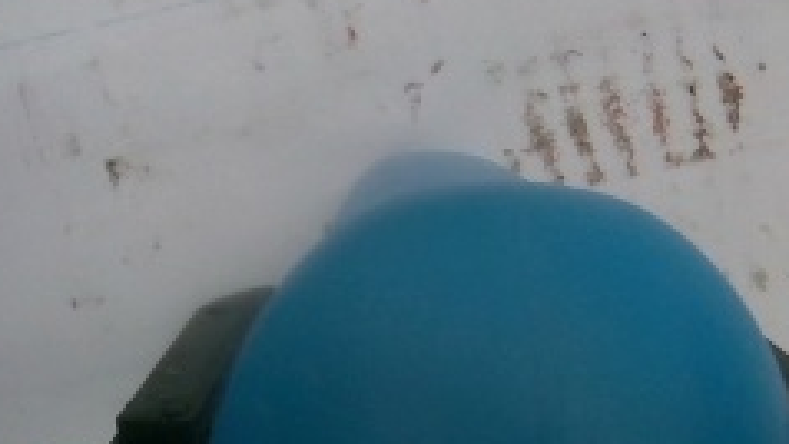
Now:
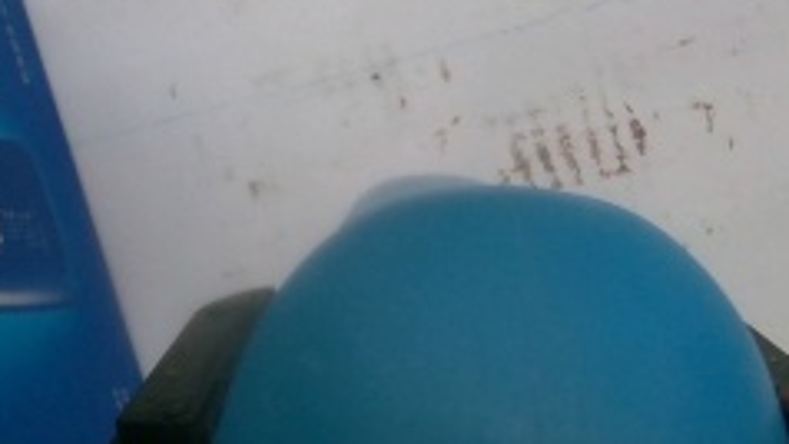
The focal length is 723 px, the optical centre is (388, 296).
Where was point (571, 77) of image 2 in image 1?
out of view
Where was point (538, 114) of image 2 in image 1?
[571, 59]
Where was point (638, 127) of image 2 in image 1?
[731, 85]
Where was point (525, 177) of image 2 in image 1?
[546, 161]
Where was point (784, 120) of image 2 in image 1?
out of view
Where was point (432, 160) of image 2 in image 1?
[398, 130]
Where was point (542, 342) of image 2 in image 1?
moved
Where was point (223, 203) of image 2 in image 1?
[65, 192]
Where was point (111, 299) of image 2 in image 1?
out of view
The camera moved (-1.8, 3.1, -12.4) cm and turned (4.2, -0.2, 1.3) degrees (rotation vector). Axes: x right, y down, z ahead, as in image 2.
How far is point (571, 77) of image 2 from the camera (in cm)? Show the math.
In image 1: out of view, so can't triangulate
Estimated depth ≈ 33.3 cm
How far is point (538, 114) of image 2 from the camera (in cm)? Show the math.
In image 1: (571, 59)
Lens distortion: small
With the camera's turn undone = (571, 59) rotated by (-4.2, 0.2, -1.3) degrees = (565, 112)
Shift in x = 565 - 538 = 27 px
Pixels from centre = 565 - 388 = 177 px
Depth = (focal length · move right - pixels from centre · move ahead) / shift = (723 · (-1.8) - 177 · (-12.4)) / 27 = (-1301.4 - (-2194.8)) / 27 = 893.4 / 27 = 33.1 cm
